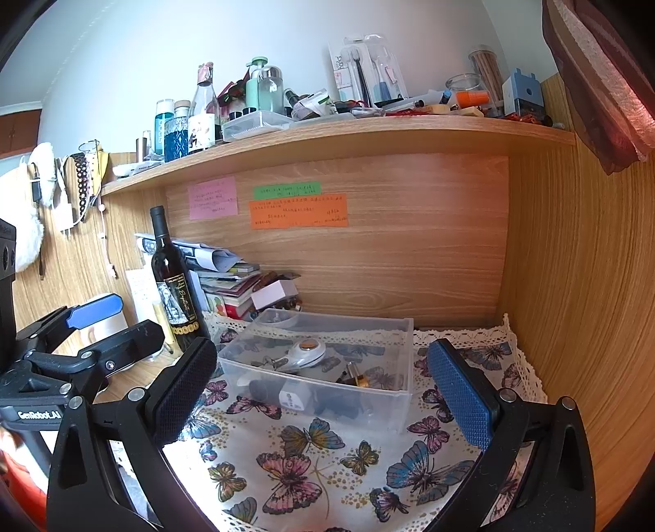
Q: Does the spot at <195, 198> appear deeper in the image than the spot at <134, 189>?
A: yes
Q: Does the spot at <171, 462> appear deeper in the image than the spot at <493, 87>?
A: no
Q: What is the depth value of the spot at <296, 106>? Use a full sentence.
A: From the viewpoint of this photo, the spot at <296, 106> is 252 millimetres away.
